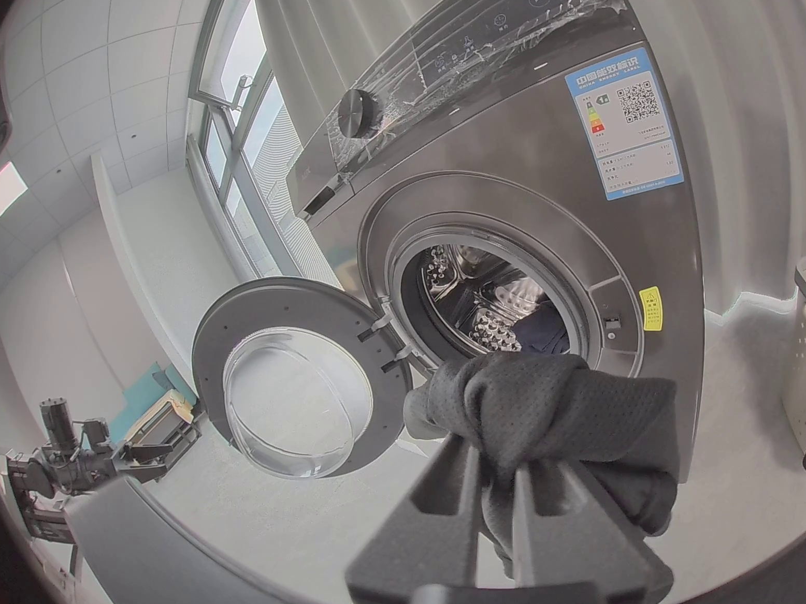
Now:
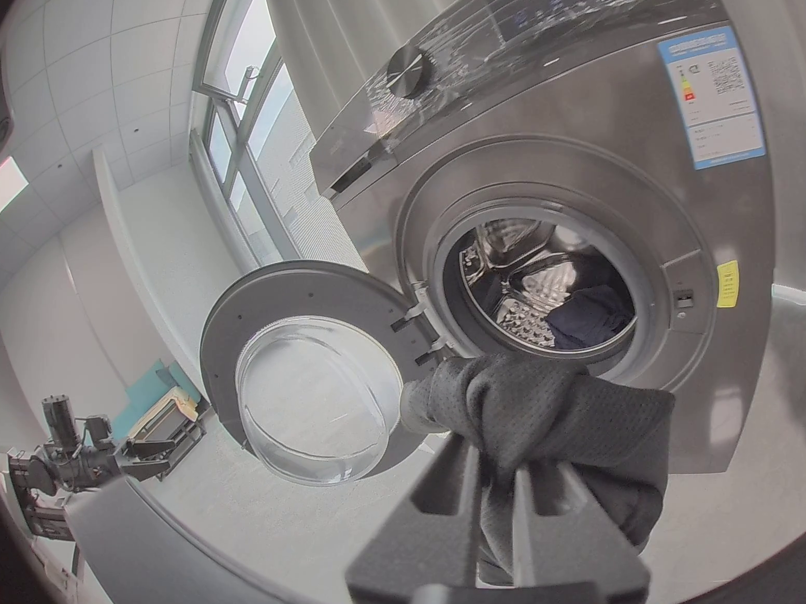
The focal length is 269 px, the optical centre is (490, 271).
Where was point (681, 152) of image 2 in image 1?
[593, 184]
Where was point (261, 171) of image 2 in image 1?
[256, 177]
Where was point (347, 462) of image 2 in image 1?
[316, 460]
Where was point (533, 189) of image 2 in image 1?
[466, 218]
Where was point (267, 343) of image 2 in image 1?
[250, 351]
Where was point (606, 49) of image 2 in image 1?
[516, 88]
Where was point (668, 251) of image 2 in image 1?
[591, 277]
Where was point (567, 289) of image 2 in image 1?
[537, 298]
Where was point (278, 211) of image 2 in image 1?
[272, 217]
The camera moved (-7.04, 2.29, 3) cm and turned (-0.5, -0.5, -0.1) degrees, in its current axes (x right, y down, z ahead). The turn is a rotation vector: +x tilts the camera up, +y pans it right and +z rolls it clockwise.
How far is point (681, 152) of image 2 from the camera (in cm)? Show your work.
Same point in image 1: (593, 184)
Lens distortion: too large to triangulate
Depth ≈ 18.6 cm
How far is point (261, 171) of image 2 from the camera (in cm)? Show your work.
Same point in image 1: (256, 177)
Lens distortion: too large to triangulate
Depth ≈ 199.3 cm
